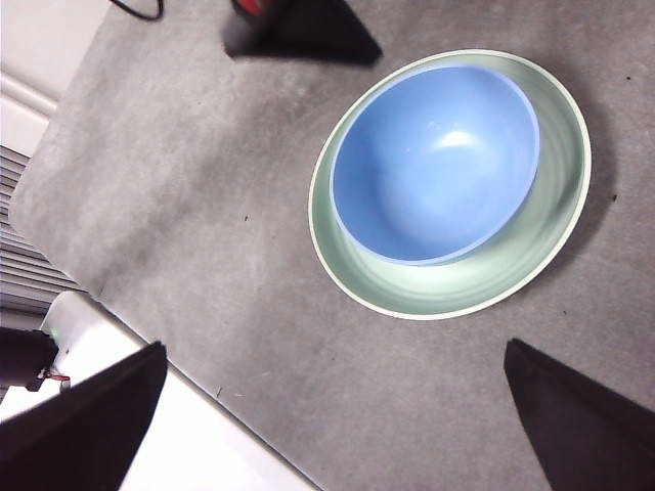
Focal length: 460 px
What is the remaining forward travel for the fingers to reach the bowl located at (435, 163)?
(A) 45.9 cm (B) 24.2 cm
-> (B) 24.2 cm
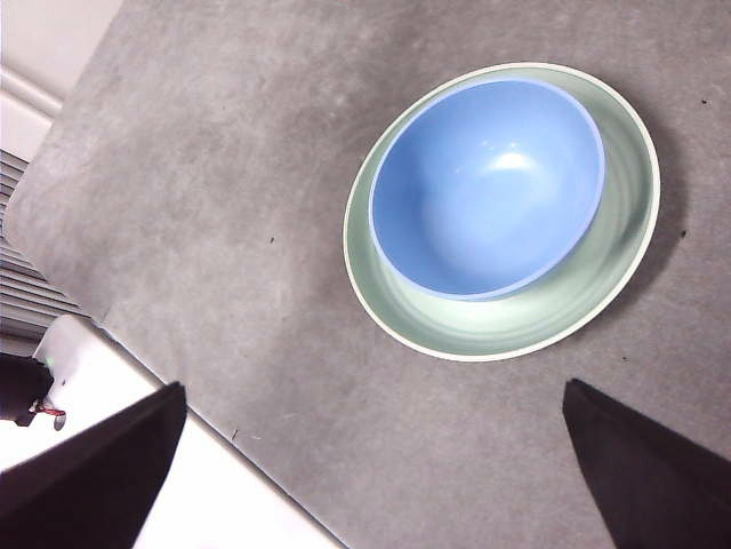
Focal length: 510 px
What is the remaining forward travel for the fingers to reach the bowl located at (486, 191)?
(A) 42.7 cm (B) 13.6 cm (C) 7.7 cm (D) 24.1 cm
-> (D) 24.1 cm
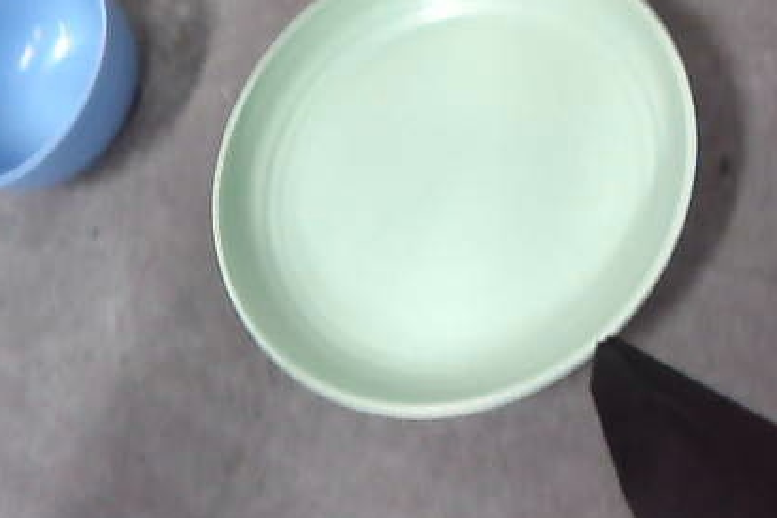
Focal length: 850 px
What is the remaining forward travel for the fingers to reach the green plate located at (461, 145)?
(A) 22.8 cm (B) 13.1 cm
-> (A) 22.8 cm
